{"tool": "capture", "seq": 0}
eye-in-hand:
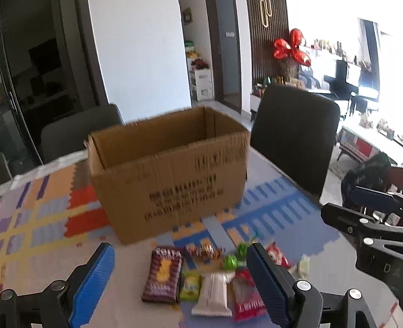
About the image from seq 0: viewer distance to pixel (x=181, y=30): 1.189 m
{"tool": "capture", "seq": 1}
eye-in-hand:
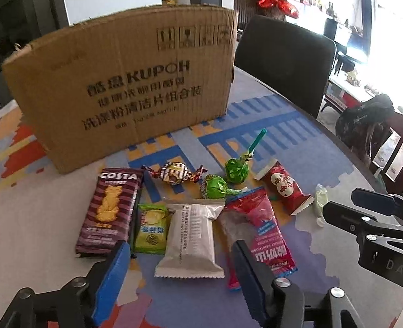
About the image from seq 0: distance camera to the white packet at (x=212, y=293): 0.206 m
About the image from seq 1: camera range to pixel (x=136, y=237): 0.148 m
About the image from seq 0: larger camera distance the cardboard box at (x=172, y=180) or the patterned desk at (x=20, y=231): the patterned desk
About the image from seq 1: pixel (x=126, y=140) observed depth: 0.216 m
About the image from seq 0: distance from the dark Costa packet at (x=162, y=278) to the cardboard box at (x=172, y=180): 0.134 m
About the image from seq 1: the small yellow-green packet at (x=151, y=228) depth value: 0.147 m
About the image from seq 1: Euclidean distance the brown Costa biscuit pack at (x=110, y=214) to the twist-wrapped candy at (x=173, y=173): 0.068 m
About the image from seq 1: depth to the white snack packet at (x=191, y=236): 0.133 m
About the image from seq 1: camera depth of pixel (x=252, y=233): 0.147 m
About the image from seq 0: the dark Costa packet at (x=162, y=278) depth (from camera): 0.229 m
